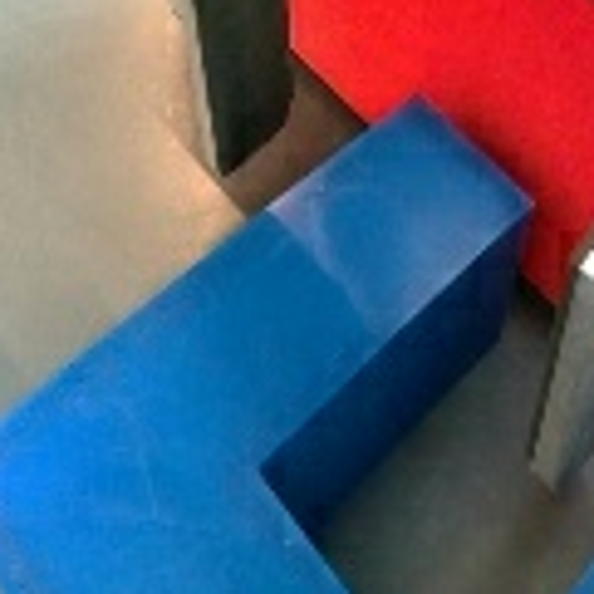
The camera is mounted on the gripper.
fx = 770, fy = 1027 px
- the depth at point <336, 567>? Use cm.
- It's 13.4cm away.
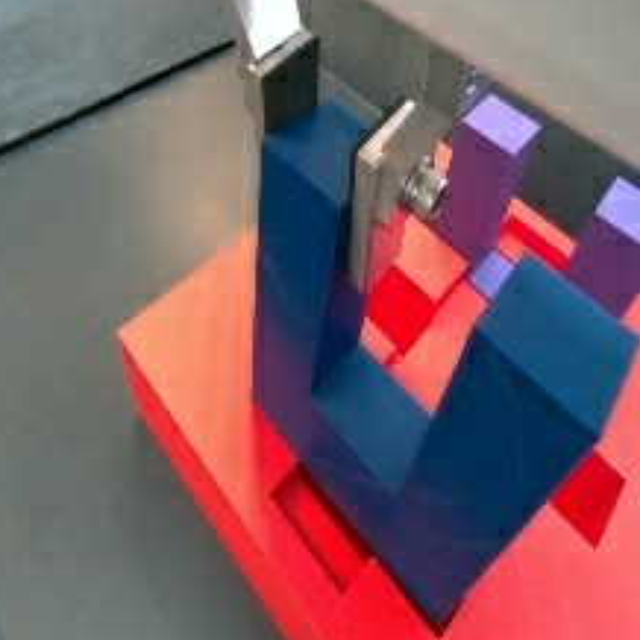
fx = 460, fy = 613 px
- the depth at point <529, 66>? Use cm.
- It's 6.9cm away.
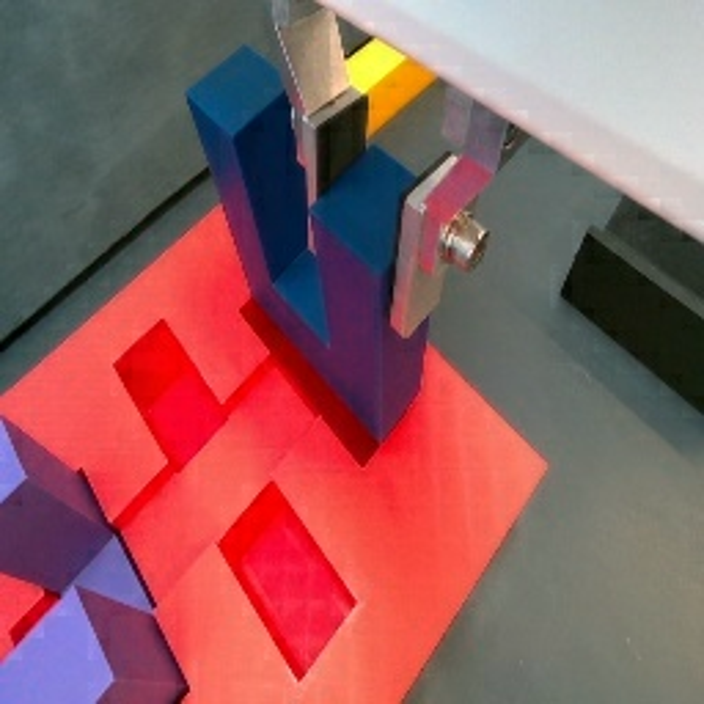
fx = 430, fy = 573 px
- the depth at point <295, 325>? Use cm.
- It's 21.8cm away.
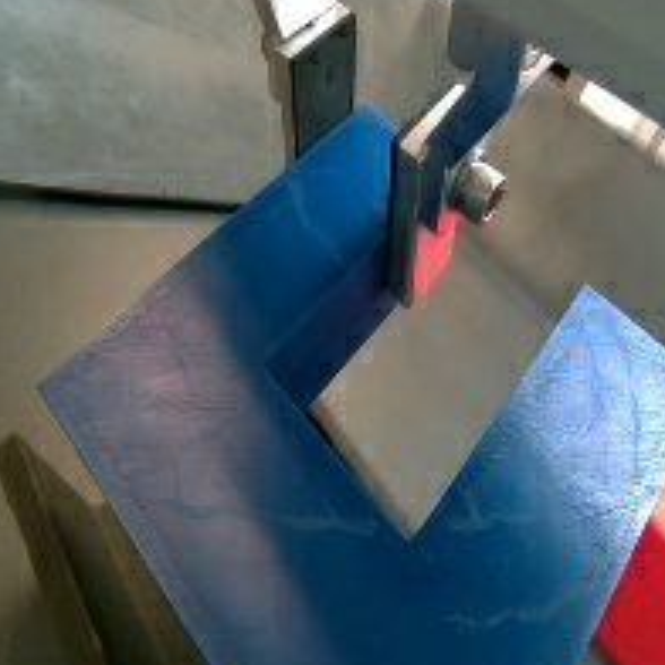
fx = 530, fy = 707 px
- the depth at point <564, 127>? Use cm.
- It's 52.6cm away.
